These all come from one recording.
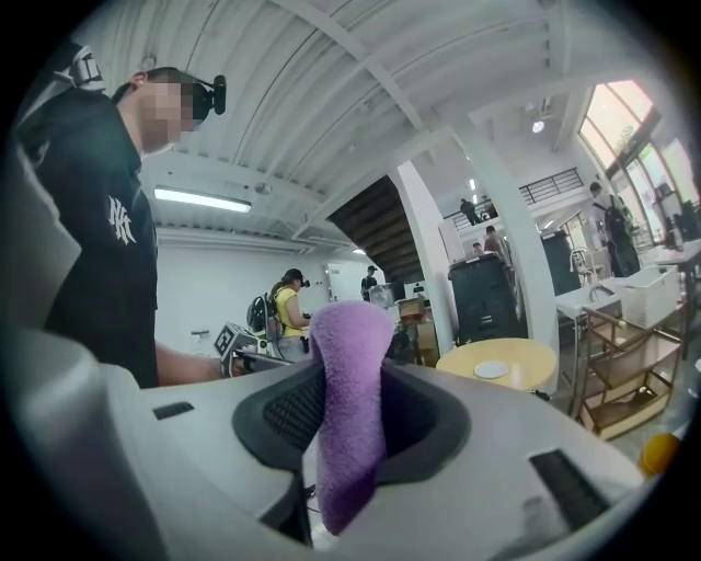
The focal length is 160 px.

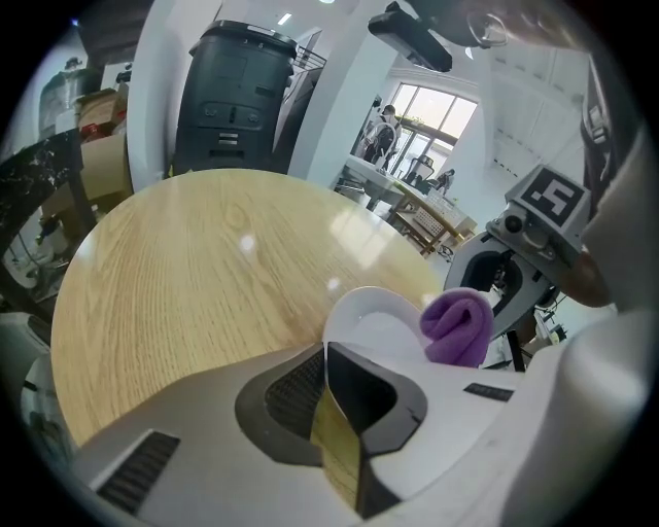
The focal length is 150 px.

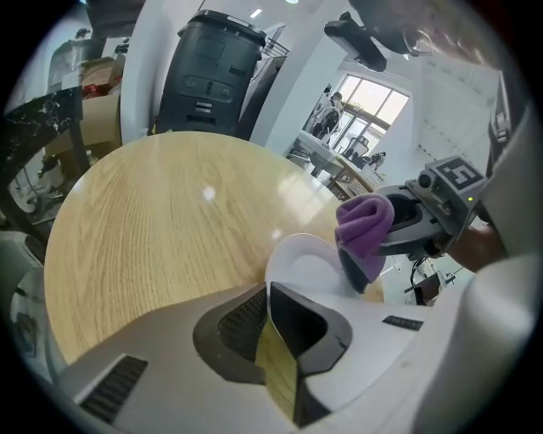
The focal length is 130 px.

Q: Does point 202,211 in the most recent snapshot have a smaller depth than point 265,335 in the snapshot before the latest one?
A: no
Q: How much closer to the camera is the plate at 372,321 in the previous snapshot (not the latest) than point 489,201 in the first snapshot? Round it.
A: 4.2 m
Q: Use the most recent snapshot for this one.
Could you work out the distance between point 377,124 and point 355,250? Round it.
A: 5.8 m
